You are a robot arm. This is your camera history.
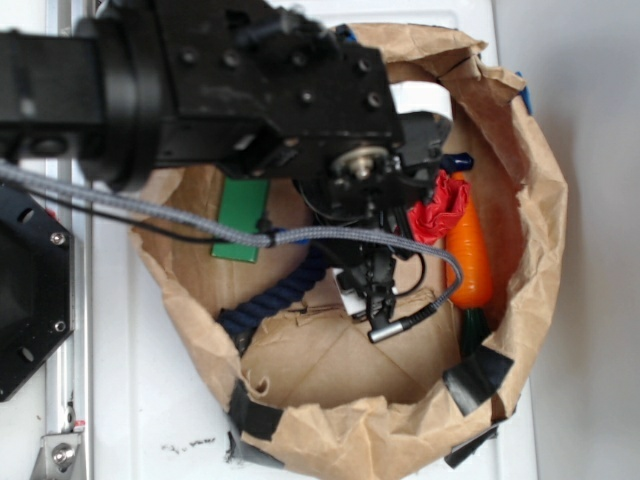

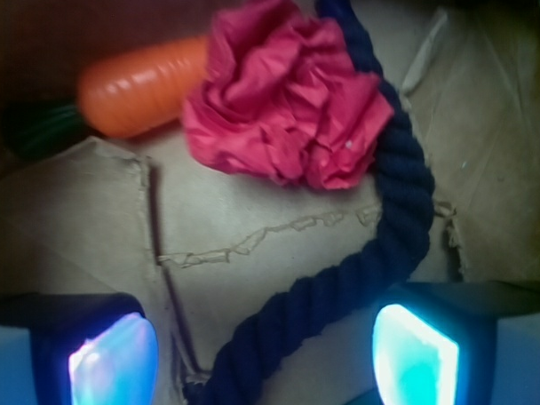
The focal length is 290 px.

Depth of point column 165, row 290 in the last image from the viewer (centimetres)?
11.2 cm
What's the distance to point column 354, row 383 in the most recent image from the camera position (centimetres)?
10.8 cm
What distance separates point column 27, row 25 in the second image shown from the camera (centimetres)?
8.4 cm
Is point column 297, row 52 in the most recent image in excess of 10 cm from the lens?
no
